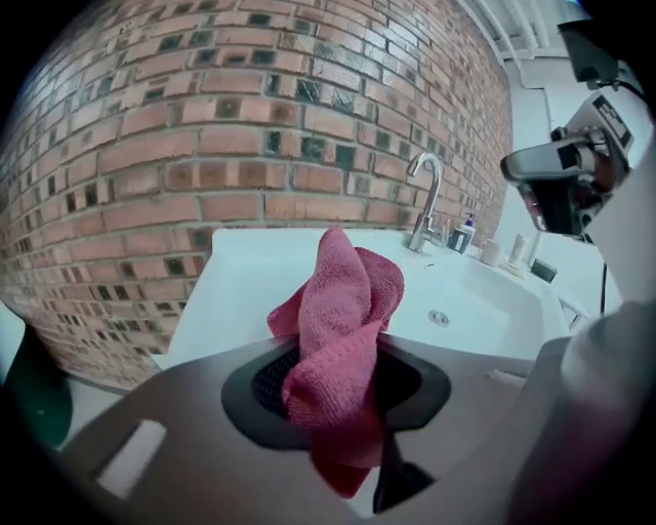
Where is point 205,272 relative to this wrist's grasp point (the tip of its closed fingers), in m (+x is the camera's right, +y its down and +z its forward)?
(-0.196, -0.035, 0.087)

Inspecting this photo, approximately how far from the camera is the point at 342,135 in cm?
27.7

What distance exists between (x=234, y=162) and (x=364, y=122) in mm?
289

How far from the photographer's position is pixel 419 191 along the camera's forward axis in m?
0.425

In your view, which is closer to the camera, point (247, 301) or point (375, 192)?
point (247, 301)

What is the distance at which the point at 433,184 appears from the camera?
345 millimetres

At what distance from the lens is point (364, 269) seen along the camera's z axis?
102 mm

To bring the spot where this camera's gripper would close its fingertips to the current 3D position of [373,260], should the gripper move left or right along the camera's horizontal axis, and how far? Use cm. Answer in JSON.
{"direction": "right", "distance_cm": 2.3}

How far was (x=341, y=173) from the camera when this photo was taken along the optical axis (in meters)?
0.315

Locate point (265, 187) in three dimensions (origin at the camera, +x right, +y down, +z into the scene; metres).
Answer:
(-0.123, -0.141, 0.270)

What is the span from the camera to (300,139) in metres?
0.253

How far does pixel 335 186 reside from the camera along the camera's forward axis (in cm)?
32.3

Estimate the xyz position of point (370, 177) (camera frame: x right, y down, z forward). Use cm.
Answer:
(10.0, -20.1, 34.6)

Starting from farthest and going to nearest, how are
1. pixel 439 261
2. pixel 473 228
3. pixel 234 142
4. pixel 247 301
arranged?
pixel 473 228, pixel 439 261, pixel 234 142, pixel 247 301

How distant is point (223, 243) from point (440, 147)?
2.211 feet

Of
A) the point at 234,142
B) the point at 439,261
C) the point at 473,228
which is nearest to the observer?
the point at 234,142

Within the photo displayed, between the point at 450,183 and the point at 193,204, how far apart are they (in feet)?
2.573

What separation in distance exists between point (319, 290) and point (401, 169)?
1.419 feet

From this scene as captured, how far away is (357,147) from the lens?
299 mm

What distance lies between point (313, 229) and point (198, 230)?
0.241 meters

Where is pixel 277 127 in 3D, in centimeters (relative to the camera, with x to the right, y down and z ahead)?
(-9.7, -24.5, 22.6)

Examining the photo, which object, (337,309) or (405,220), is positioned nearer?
(337,309)

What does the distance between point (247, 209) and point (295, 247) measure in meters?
0.123

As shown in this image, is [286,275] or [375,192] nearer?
[286,275]

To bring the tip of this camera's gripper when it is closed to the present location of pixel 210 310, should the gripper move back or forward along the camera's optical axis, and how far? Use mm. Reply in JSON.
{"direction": "forward", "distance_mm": 42}

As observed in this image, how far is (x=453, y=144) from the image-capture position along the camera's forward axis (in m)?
0.396

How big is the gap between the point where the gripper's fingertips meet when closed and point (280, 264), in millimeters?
204
